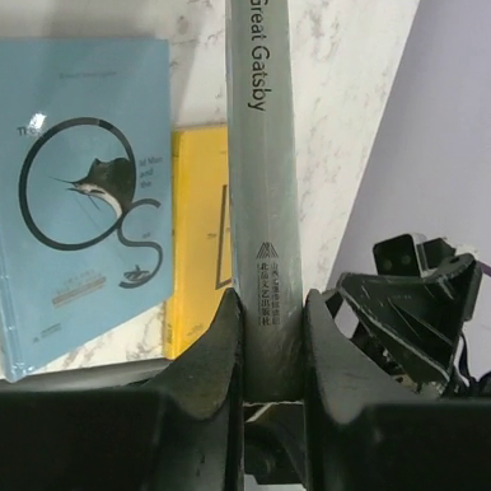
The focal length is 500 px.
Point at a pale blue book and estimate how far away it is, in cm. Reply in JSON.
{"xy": [65, 118], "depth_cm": 30.7}
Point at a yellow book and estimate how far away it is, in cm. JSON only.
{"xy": [201, 193], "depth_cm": 43.4}
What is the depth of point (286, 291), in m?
0.132
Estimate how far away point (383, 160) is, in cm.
78.7
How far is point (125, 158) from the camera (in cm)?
35.4
